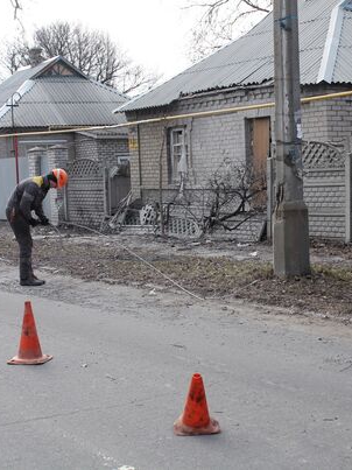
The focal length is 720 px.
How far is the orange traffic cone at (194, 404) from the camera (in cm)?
435.2
